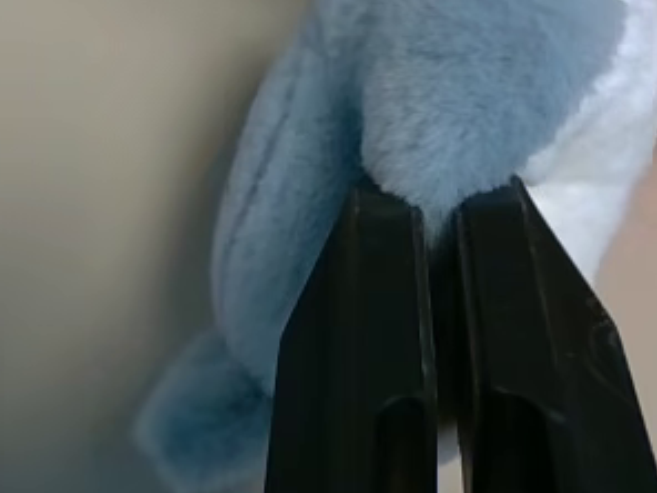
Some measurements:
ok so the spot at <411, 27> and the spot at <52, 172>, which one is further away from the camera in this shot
the spot at <52, 172>
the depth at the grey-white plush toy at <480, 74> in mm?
~112 millimeters
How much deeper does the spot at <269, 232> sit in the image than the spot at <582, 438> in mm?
~54 millimeters
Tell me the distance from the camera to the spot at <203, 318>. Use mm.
~173 millimeters
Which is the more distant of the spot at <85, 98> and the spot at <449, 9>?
the spot at <85, 98>
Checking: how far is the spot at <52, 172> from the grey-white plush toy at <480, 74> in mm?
~97 millimeters
